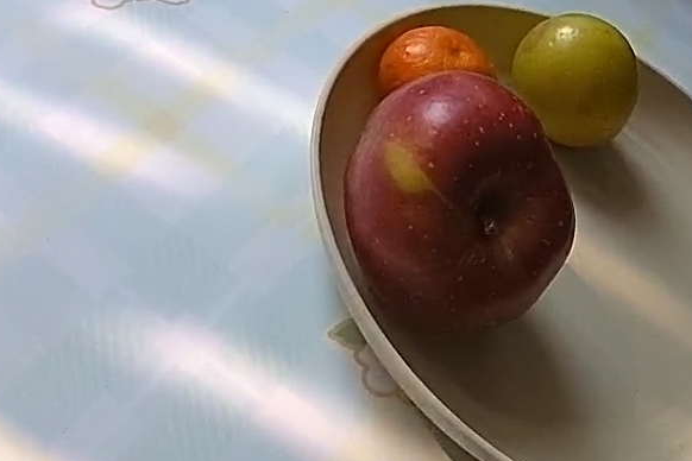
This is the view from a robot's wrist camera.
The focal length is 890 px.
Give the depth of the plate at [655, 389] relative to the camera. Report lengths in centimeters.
26.6 cm
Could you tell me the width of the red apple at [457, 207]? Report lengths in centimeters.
5.7 cm
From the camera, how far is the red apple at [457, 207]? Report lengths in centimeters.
20.8 cm
